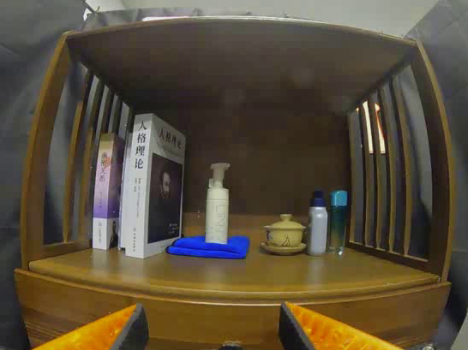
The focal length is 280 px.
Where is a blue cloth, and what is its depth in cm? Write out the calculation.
Location: (191, 247)
Opposite edges: (167, 247), (249, 247)
Span in pixels = 249 - 167 = 82 px
Actual span ≈ 14.1 cm
Distance = focal length · actual span / span in pixels = 280 · 14.1 / 82 = 48.1 cm
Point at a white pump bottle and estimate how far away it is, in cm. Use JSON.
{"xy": [218, 193], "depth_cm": 53.1}
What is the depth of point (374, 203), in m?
0.47
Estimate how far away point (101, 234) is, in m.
0.47
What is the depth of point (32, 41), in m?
0.87
